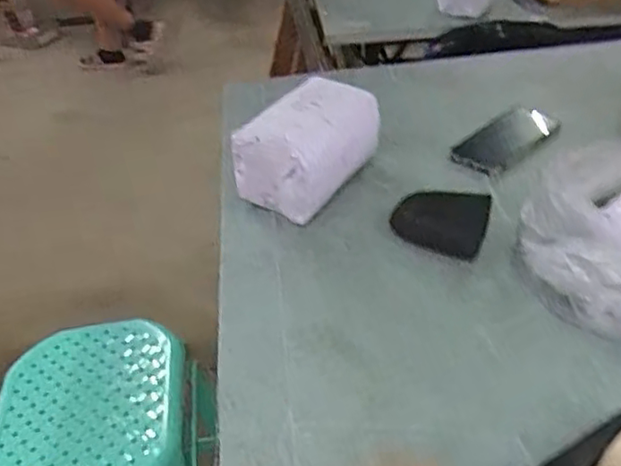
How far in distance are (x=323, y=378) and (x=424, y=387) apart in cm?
9.3

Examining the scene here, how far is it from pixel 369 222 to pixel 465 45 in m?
0.936

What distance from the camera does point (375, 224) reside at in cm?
73.3

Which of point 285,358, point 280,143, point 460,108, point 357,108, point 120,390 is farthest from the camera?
point 460,108

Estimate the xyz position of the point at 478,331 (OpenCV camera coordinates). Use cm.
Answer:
(16.7, 9.7, 60.7)

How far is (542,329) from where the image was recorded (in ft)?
1.970

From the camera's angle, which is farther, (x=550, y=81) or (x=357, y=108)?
(x=550, y=81)

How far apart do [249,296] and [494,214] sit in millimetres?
308

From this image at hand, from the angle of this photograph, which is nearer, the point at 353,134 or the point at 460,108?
the point at 353,134

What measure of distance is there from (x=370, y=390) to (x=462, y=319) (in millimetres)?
129

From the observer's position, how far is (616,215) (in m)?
0.612

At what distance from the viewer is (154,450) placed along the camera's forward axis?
803mm

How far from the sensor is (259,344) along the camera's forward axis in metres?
0.589

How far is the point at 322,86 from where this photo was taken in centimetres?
81.5

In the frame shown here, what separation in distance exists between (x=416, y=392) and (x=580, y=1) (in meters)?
1.640

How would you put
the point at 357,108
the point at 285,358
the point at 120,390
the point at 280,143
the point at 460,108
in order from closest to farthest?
the point at 285,358, the point at 280,143, the point at 357,108, the point at 120,390, the point at 460,108

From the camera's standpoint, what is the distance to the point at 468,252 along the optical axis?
0.690 m

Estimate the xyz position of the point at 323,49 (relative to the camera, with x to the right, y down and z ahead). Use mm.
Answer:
(37, -520, 1728)

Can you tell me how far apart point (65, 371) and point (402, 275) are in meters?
0.573

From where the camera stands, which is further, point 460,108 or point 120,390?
point 460,108

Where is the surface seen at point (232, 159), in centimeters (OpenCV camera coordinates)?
(-10.0, -9.4, 78.3)

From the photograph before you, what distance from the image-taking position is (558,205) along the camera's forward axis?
0.569 meters

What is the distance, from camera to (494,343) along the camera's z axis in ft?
1.956
